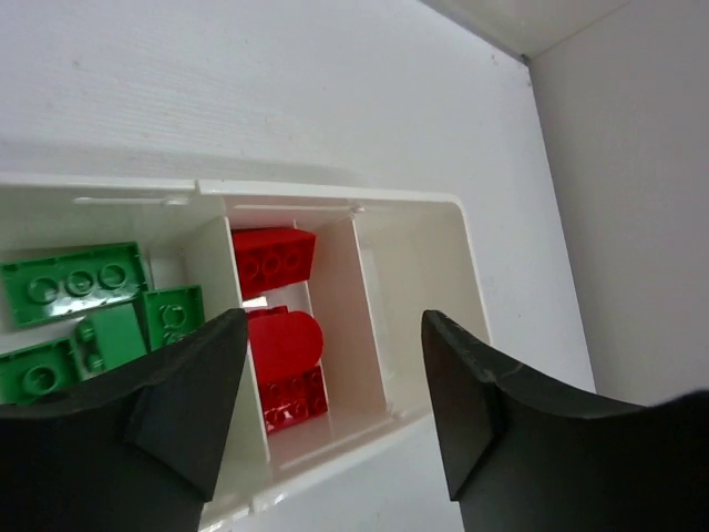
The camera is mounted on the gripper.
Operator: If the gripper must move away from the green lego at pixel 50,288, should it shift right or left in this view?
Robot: right
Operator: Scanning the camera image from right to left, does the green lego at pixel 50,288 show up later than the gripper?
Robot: yes
